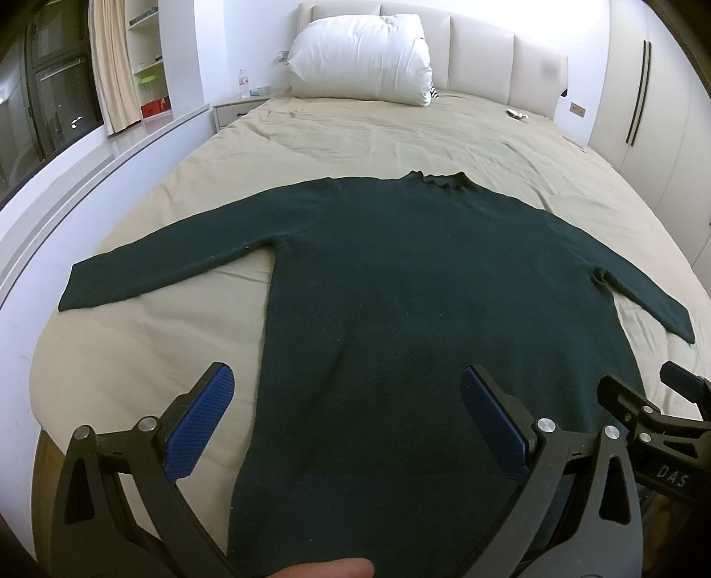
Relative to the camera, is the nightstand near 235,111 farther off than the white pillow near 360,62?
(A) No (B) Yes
B
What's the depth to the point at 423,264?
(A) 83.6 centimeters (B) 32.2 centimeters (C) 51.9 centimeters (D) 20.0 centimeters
B
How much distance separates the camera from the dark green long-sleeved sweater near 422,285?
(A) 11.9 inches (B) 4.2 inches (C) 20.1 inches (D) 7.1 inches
A
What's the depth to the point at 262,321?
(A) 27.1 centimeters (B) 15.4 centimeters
A
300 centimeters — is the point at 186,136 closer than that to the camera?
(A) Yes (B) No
A
